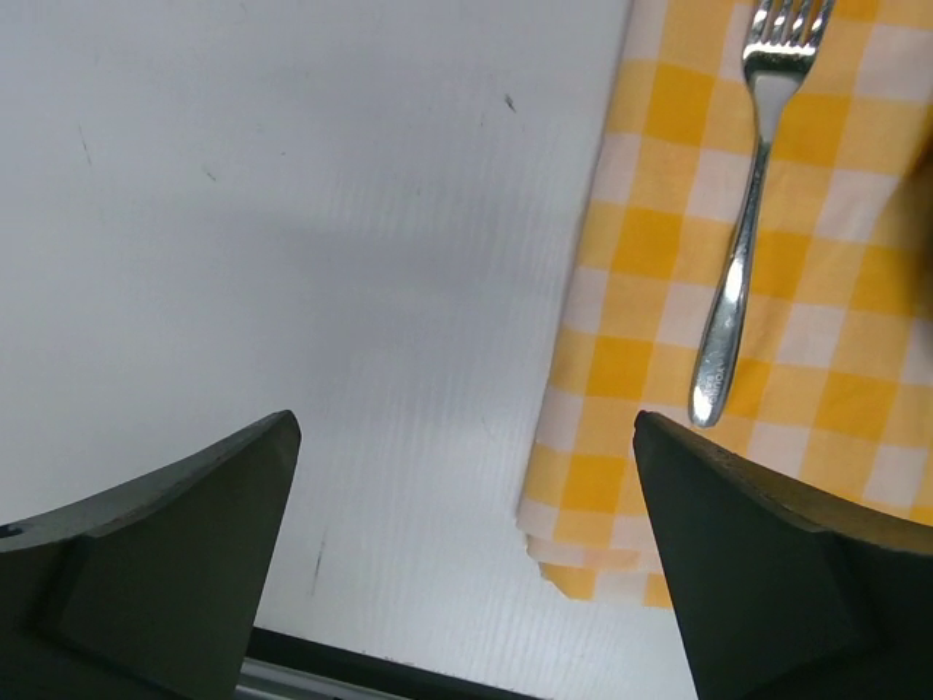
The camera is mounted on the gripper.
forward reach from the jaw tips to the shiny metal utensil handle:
0.064 metres
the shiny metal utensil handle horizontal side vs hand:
right
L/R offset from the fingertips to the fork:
right 0.117 metres
